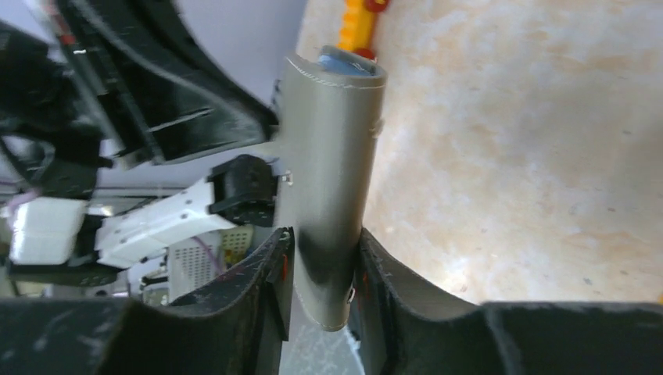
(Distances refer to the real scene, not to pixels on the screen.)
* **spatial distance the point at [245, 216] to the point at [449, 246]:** 251 mm
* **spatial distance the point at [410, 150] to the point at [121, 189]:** 638 mm
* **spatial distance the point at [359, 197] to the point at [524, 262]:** 168 mm
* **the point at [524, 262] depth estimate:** 226 mm
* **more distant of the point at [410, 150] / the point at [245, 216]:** the point at [245, 216]
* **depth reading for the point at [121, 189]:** 702 mm
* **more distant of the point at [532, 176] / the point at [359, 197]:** the point at [532, 176]
